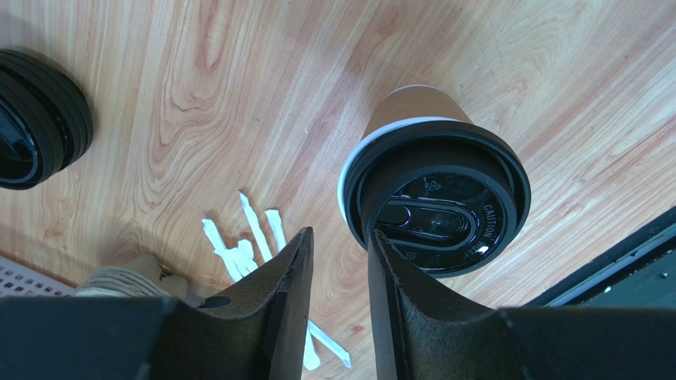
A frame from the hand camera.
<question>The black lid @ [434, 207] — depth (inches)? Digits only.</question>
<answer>6.1</answer>
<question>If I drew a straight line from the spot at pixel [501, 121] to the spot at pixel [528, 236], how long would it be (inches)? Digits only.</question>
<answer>4.6</answer>
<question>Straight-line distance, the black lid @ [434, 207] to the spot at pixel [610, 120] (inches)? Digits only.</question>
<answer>6.7</answer>
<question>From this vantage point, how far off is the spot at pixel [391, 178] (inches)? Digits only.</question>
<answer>5.9</answer>
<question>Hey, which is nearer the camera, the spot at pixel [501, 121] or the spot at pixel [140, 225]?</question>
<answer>spot at pixel [501, 121]</answer>
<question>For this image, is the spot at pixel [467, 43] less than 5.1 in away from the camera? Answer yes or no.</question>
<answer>No.</answer>
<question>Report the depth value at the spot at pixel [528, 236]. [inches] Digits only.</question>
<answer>11.7</answer>
